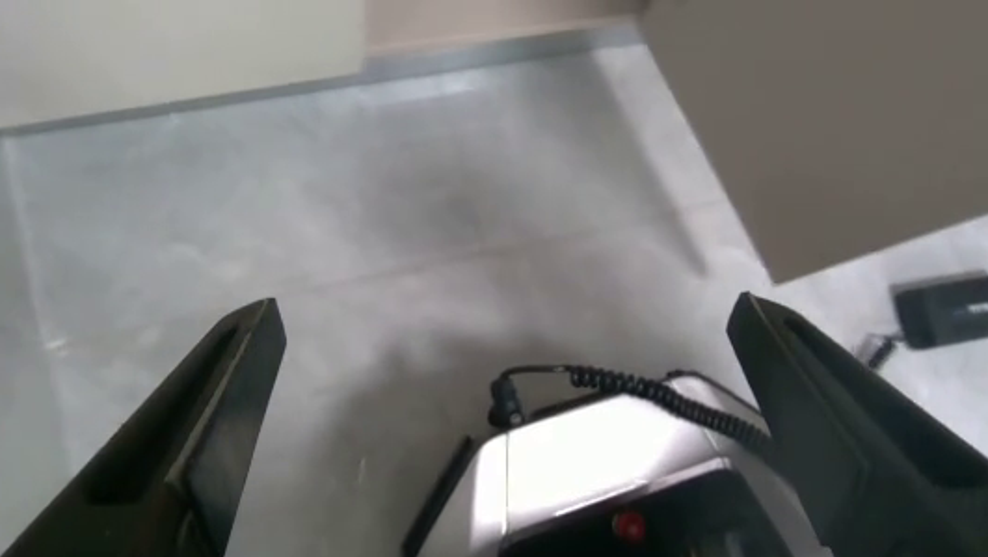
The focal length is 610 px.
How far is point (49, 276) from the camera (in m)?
0.693
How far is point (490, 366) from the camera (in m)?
0.787
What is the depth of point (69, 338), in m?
0.692
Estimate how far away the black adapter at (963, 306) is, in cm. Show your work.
Real size ~ 8.8 cm
Edge pixels: (959, 280), (970, 339)
Size in the image = sqrt((970 - 959)**2 + (339 - 280)**2) = 60 px
Distance from the camera = focal length * real size / size in the image = 610 * 8.8 / 60 = 89.5 cm
